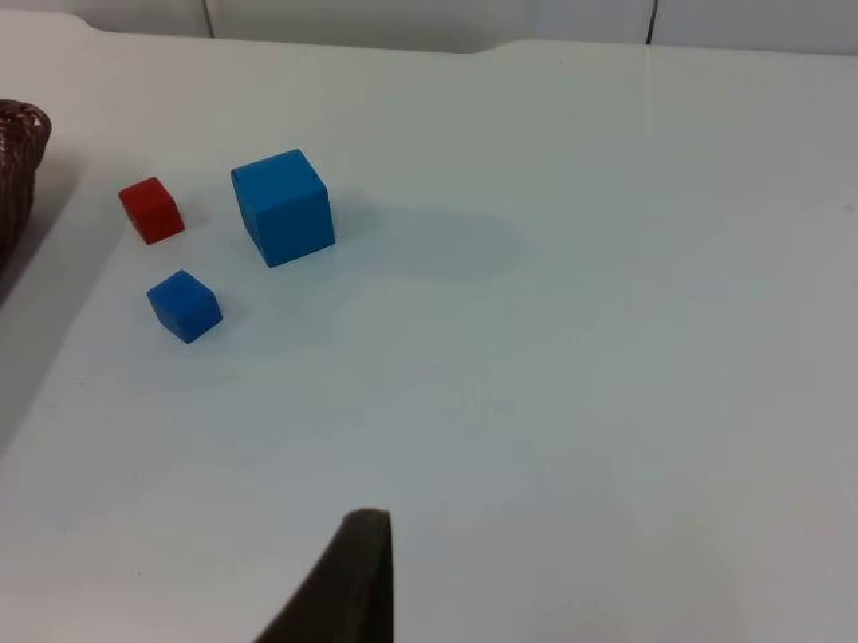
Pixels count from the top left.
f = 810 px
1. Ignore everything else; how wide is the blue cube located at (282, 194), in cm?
approximately 5.7 cm
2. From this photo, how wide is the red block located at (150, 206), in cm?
approximately 3.1 cm
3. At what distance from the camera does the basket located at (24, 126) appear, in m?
approximately 0.543 m
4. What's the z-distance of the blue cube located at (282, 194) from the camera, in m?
approximately 0.518 m
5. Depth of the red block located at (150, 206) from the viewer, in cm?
approximately 55.1 cm
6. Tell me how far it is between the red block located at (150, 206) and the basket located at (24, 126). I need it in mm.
approximately 95 mm
